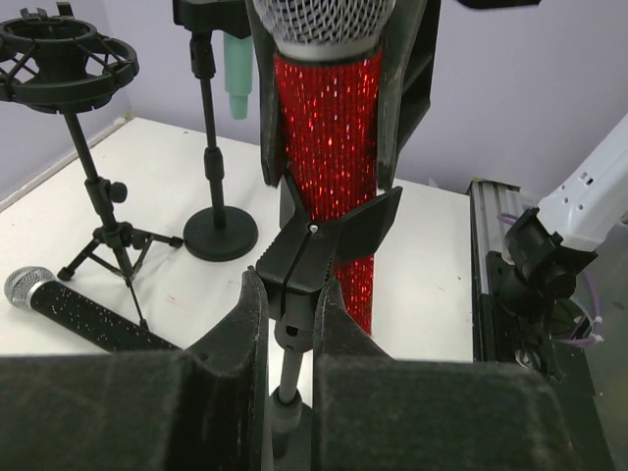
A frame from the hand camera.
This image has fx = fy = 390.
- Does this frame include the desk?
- yes
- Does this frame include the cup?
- no
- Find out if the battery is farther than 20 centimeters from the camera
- I can't see the battery here.
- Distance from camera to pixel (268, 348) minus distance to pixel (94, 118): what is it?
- Looks like -64.8 centimeters.
